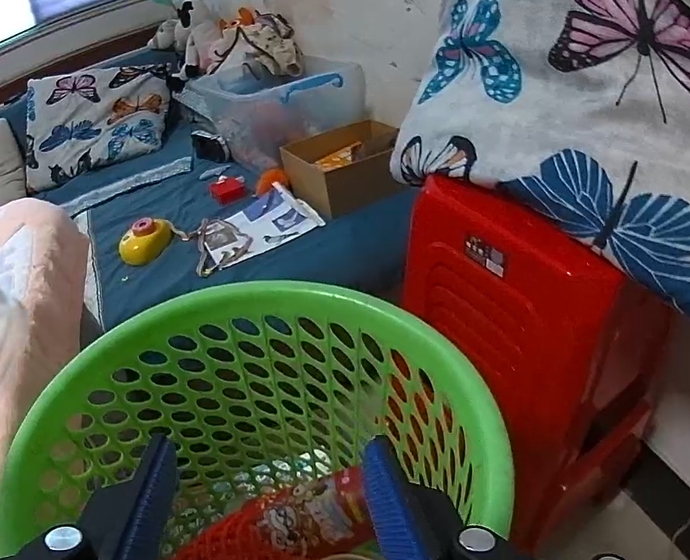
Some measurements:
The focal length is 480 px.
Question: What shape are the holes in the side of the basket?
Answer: Oval

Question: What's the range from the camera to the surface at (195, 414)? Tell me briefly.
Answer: 34 cm.

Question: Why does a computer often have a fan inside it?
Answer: The fan moves air through the computer to keep its parts from overheating.

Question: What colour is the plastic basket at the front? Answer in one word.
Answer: Green

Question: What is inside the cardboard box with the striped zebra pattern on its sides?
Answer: The cardboard box has plain brown sides, not a zebra pattern, and there is something orange inside it.

